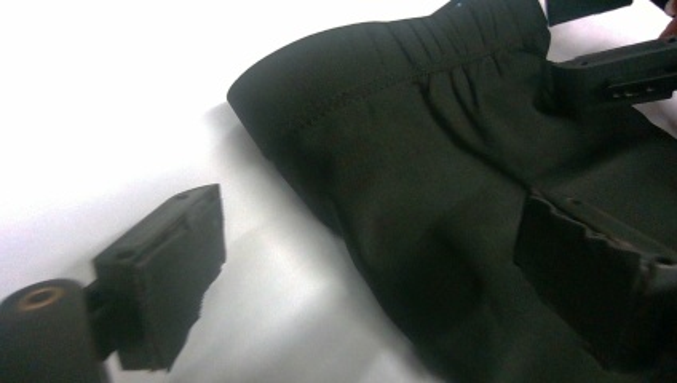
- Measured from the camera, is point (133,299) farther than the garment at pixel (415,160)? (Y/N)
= N
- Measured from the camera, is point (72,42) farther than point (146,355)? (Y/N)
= Y
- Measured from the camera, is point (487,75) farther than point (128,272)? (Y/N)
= Y
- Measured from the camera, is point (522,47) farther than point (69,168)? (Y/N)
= Y
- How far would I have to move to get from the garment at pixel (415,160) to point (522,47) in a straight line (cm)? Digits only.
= 10.8
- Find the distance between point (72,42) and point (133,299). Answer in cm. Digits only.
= 11.3
